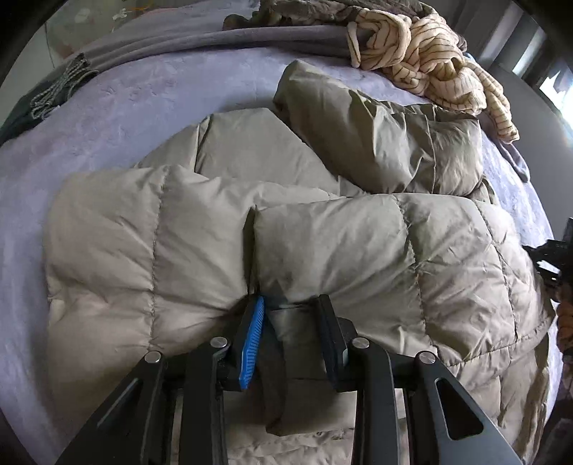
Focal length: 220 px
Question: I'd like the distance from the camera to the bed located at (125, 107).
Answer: 17.2 cm

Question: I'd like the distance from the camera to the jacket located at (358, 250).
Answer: 11.5 cm

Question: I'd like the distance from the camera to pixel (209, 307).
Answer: 10.2 cm

